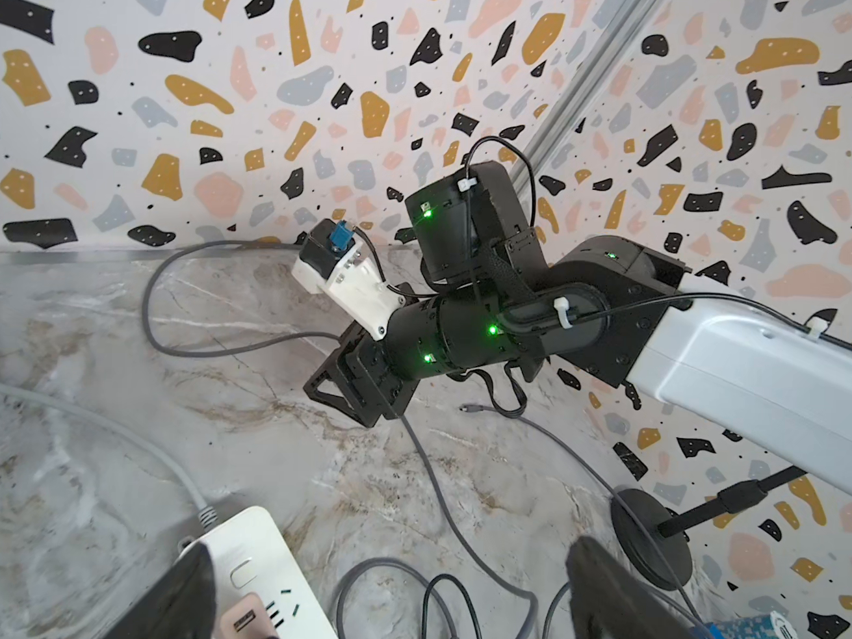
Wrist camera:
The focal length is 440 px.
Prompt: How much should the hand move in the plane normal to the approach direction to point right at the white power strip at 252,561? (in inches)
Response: left: 4.0 in, down: 8.3 in

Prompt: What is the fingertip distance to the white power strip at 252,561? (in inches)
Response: 11.0 in

